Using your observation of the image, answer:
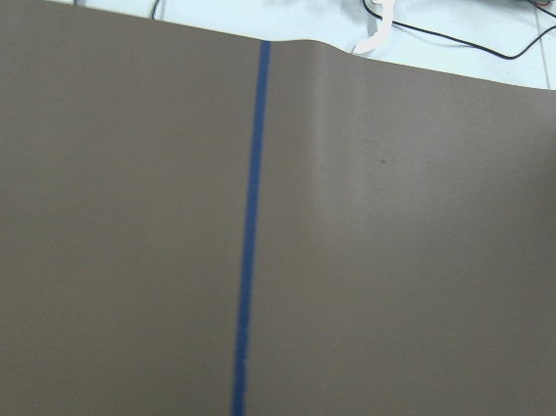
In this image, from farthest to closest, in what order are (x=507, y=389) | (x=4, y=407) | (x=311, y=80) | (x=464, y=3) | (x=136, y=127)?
1. (x=464, y=3)
2. (x=311, y=80)
3. (x=136, y=127)
4. (x=507, y=389)
5. (x=4, y=407)

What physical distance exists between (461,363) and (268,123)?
27.9 centimetres

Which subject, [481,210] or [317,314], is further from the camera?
[481,210]

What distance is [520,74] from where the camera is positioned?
65.6 centimetres

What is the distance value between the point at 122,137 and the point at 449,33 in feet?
1.63

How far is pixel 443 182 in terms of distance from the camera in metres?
0.45

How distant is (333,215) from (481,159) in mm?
166

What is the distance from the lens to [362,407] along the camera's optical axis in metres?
0.36

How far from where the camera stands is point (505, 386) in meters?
0.38

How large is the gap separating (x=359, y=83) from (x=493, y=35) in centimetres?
32.5

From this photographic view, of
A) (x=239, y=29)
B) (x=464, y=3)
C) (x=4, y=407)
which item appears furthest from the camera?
(x=464, y=3)

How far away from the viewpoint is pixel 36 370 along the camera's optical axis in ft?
1.15

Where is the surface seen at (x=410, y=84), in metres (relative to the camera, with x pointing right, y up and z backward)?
(0.140, 0.131, -0.489)

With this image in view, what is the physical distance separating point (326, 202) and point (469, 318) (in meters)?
0.16

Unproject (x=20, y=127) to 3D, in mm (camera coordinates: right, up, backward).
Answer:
(-244, 76, -427)

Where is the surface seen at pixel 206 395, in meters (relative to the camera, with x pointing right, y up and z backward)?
(-0.057, -0.149, -0.356)

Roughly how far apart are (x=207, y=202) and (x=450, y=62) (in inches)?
17.01

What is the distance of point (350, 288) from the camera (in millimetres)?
399

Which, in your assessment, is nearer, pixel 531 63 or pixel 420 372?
pixel 420 372

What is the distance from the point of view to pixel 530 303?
16.08 inches

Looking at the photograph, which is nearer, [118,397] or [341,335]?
[118,397]

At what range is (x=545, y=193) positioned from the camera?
45.4cm

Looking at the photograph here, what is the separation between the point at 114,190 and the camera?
0.41m
